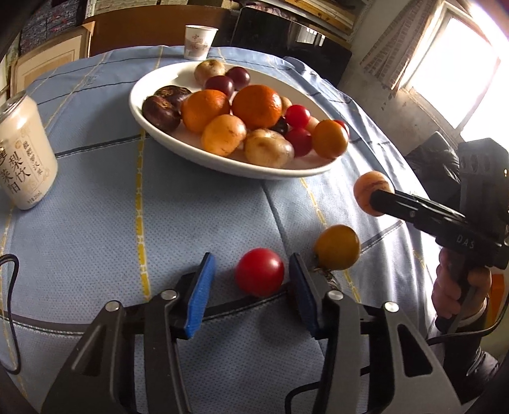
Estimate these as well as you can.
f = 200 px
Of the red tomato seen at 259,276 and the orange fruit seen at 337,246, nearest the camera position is the red tomato.
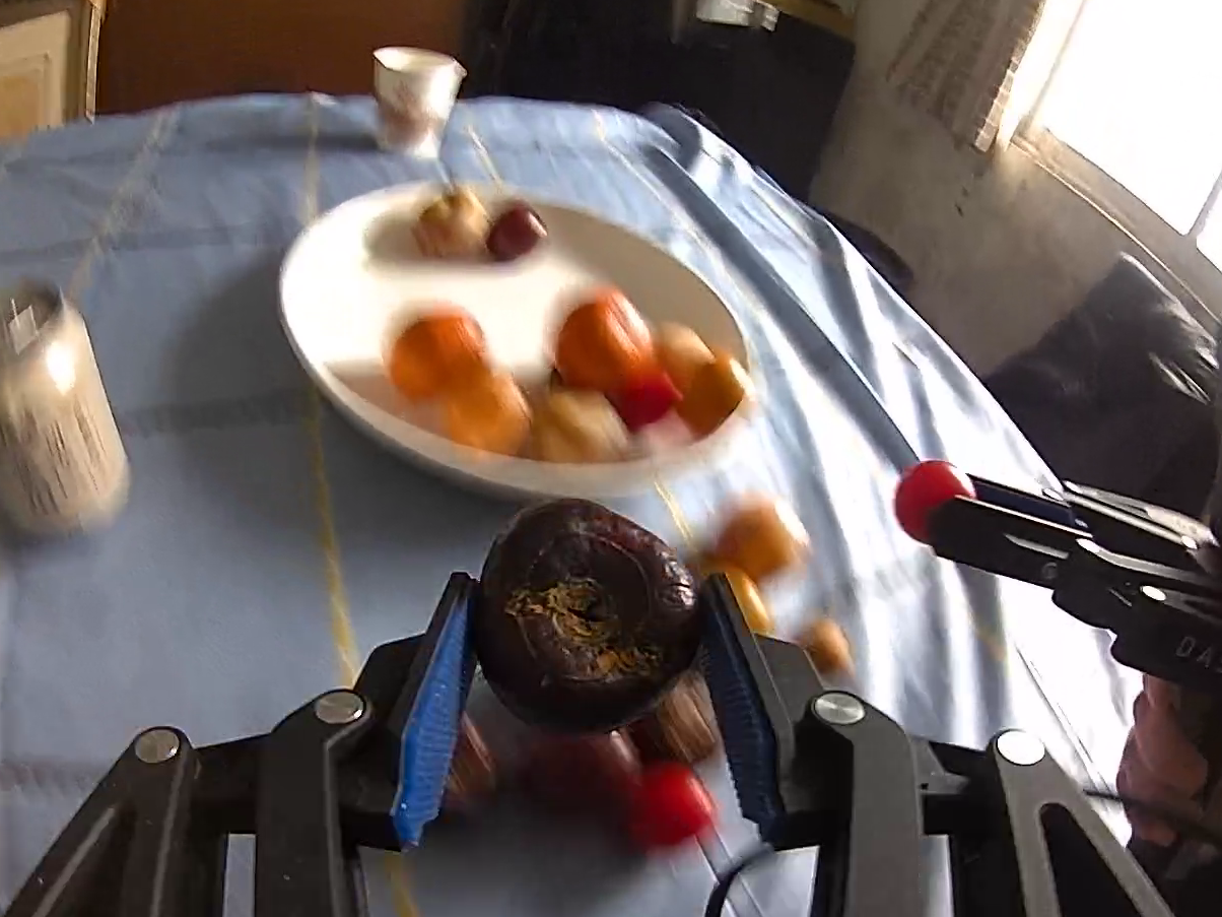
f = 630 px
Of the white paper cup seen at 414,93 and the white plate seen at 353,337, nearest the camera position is the white plate.
